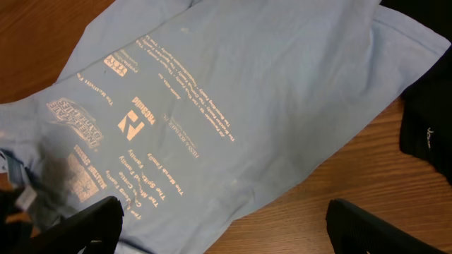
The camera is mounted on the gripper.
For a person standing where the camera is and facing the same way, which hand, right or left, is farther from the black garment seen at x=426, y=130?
left
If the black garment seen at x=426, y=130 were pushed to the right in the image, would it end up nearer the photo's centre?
no
